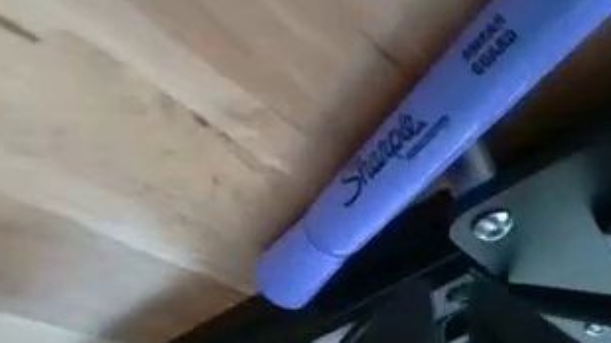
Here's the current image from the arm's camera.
Give the 3D distance separating the surface at (6, 10) and the purple marker near (446, 107).
Approx. 8.2 cm
what is distance between the surface at (363, 32) and the surface at (144, 312)
Approx. 11.7 cm
Tell me whether the surface at (235, 123) is closer to the camera than the surface at (6, 10). Write 1 for yes and 0 for no.
0
How far is the purple marker near (446, 107) from where the picture was taken?
Approx. 13.1 cm
